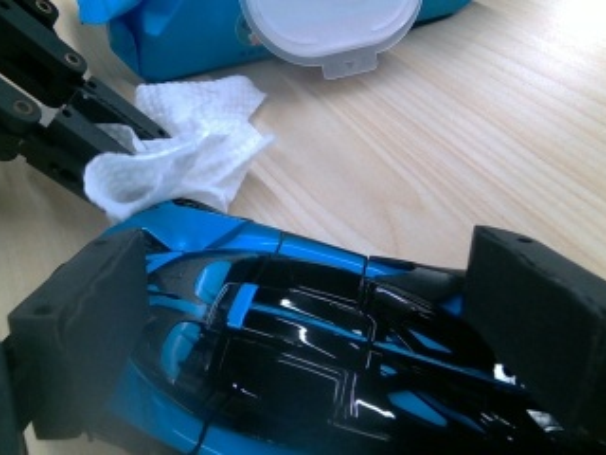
> Report the depth value at the spot at pixel (x=485, y=218).
From the viewpoint of this photo, the spot at pixel (x=485, y=218) is 0.154 metres away.
> What distance separates the blue toy car located at (x=286, y=323) from the camera?
The z-distance from the camera to the blue toy car located at (x=286, y=323) is 0.089 metres.
> Please report the distance between the lens and the spot at pixel (x=21, y=213).
The depth of the spot at pixel (x=21, y=213) is 0.150 metres.
> Say which is more distant from the camera: the spot at pixel (x=186, y=372) or the spot at pixel (x=46, y=35).
Out of the spot at pixel (x=186, y=372) and the spot at pixel (x=46, y=35), the one further from the camera is the spot at pixel (x=46, y=35).
> depth of the spot at pixel (x=444, y=317)
The depth of the spot at pixel (x=444, y=317) is 0.098 metres.
> How far is the spot at pixel (x=502, y=427) from me, looking through this camera?
From where the picture was taken, the spot at pixel (x=502, y=427) is about 0.083 metres away.
> Report the depth value at the spot at pixel (x=182, y=317).
In camera coordinates, the spot at pixel (x=182, y=317) has a depth of 0.101 metres.
